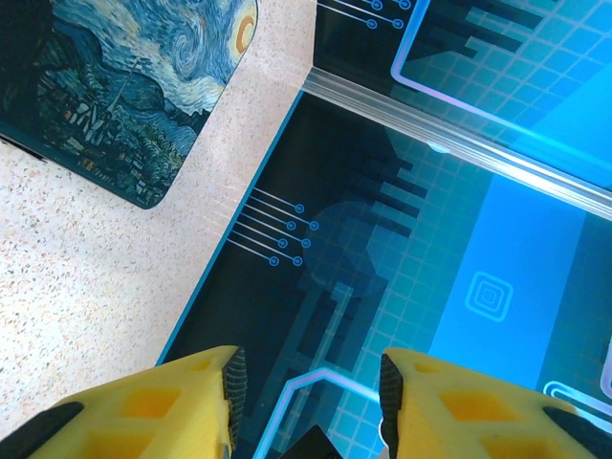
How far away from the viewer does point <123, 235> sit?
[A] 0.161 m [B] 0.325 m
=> B
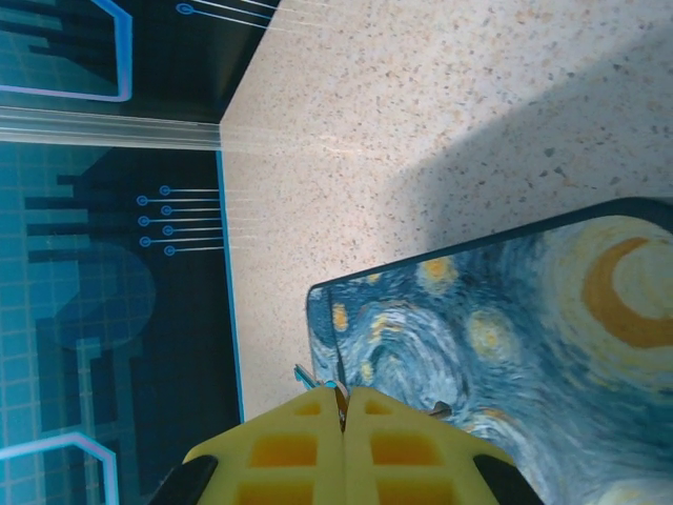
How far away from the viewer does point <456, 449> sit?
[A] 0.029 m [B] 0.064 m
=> B
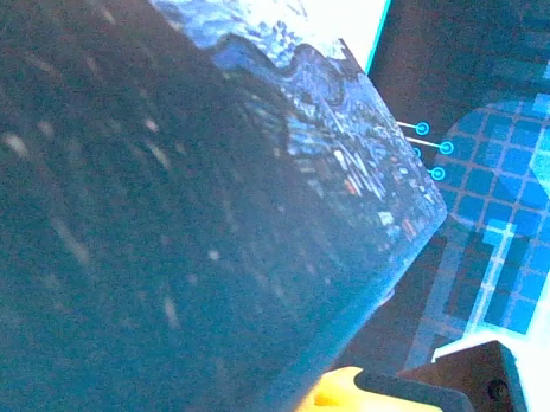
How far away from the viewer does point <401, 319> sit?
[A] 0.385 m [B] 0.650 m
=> B
